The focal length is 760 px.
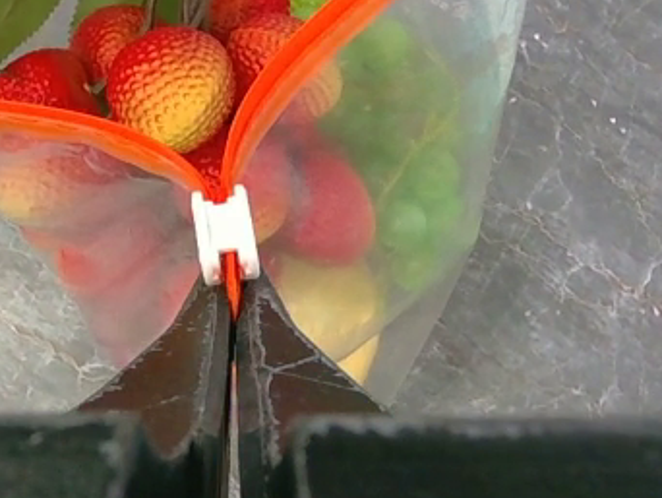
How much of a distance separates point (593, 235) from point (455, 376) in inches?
4.13

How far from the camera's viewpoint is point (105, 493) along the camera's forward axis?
1.32 inches

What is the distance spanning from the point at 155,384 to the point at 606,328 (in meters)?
0.339

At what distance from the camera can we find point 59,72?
22.2cm

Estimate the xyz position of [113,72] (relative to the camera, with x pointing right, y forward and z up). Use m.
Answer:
(-0.061, 0.204, 0.050)

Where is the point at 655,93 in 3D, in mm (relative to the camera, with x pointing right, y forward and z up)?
(176, 428, 86)

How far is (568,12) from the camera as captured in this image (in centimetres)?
43.1

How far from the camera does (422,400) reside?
363mm

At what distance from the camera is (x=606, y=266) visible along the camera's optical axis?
0.398 metres

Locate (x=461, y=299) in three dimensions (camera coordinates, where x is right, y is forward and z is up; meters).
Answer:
(0.062, 0.378, -0.024)

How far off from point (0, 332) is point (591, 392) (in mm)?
278

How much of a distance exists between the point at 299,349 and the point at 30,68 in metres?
0.163

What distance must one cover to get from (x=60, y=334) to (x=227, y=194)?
24.1 centimetres

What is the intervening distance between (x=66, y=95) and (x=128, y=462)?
0.669 feet

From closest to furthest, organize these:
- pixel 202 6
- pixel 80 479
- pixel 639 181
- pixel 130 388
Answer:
pixel 80 479
pixel 130 388
pixel 202 6
pixel 639 181

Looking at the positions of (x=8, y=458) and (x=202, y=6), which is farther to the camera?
(x=202, y=6)

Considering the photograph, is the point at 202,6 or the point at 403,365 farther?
the point at 403,365

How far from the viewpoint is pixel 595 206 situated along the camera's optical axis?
405 mm

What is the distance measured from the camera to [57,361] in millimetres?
334

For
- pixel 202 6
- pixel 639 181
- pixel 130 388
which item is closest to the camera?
pixel 130 388

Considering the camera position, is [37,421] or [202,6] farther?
[202,6]

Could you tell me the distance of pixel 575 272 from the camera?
394 mm

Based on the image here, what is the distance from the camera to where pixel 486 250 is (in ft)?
1.270
